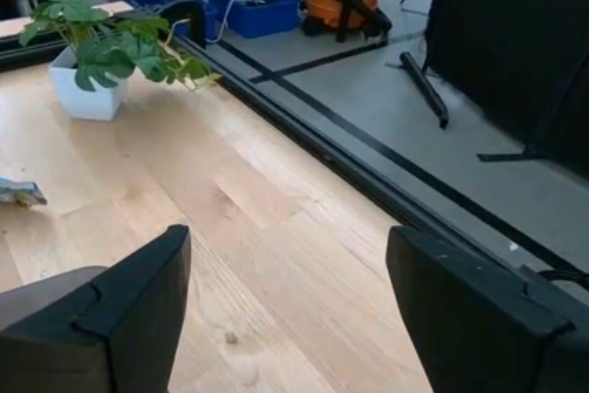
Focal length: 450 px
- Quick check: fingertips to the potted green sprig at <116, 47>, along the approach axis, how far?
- 34.4 centimeters
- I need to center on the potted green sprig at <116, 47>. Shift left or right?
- Left
